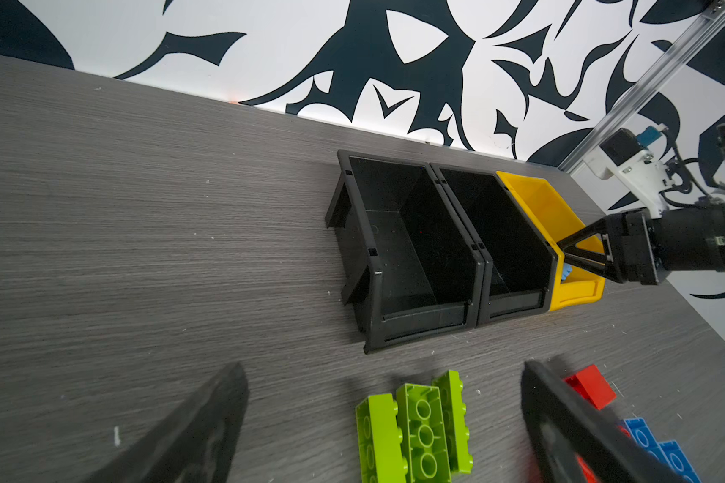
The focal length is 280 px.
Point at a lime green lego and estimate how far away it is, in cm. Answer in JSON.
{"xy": [383, 462], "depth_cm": 18.2}
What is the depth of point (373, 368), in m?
0.25
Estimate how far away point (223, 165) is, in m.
0.34
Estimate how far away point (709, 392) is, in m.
0.41
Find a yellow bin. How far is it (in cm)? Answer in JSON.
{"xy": [557, 223], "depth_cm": 43.3}
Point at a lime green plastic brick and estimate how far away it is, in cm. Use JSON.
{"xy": [419, 413], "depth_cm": 22.7}
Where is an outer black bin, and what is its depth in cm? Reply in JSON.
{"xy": [411, 255], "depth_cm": 35.4}
